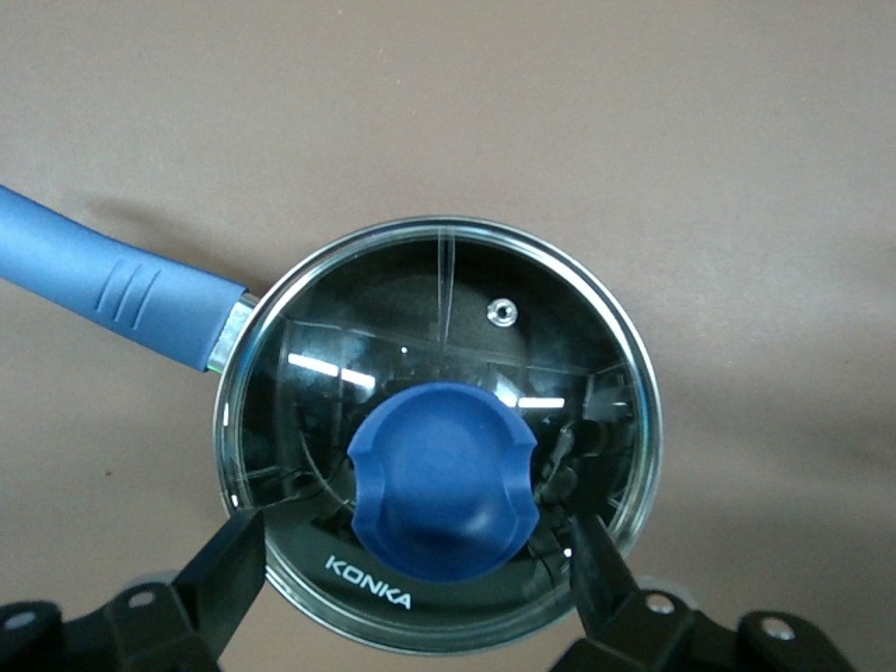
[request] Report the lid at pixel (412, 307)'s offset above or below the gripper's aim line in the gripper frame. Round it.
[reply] 3 inches up.
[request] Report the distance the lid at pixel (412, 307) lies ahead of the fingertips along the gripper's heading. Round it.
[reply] Roughly 2 inches.
